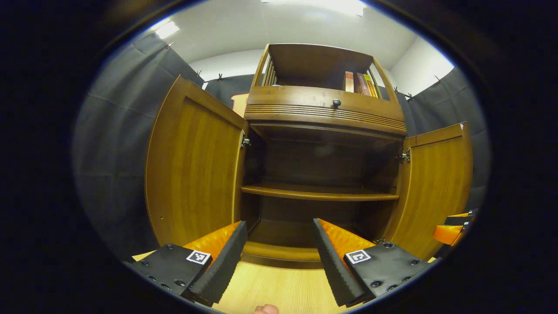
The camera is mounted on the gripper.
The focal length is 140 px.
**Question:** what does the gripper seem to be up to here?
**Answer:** probably opening or closing the cabinet doors

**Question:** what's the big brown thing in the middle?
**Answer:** a wooden cabinet

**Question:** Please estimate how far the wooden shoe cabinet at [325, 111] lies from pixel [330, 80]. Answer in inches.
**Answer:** 23.6

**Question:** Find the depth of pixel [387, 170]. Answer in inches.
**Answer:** 16.3

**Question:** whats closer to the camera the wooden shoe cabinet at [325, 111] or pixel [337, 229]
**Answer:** pixel [337, 229]

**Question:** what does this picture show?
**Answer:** a fisheye view of a brown wooden cabinet with its two lower doors open, a few books on its top shelf, and black and orange gripper fingers in front.

